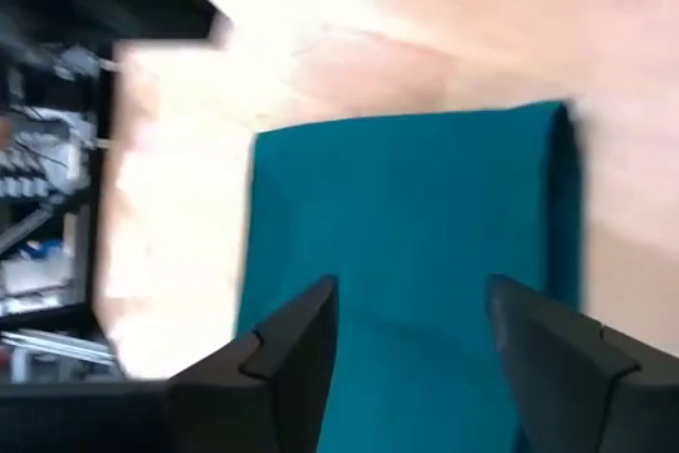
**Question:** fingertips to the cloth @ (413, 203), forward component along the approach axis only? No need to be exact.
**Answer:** 11 centimeters.

